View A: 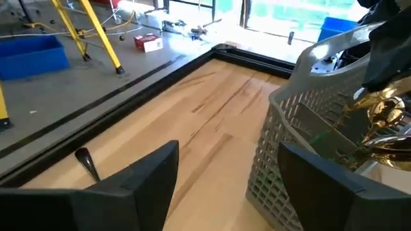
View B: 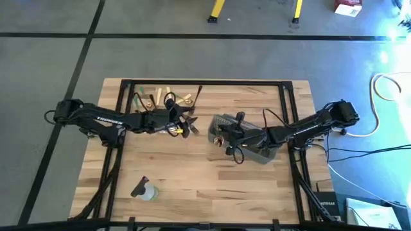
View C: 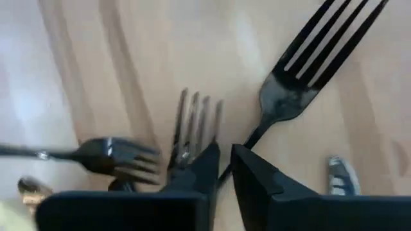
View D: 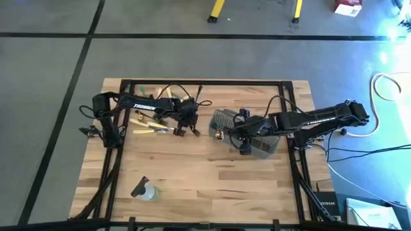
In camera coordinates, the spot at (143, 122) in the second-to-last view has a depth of 0.128 metres.
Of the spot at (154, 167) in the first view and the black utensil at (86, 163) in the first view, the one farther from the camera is the black utensil at (86, 163) in the first view.
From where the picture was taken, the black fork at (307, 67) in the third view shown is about 0.102 metres away.
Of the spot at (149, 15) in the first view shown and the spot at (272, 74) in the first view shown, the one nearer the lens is the spot at (272, 74) in the first view shown.
